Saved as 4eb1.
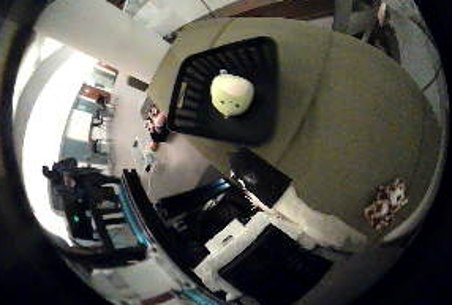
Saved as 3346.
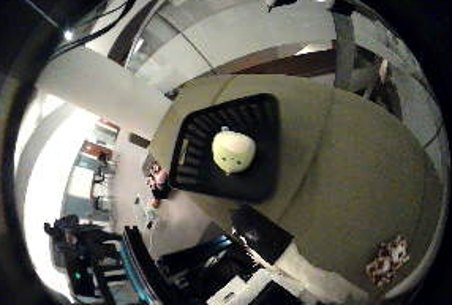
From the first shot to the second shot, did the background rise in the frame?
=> no
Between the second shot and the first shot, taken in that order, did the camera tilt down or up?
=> down
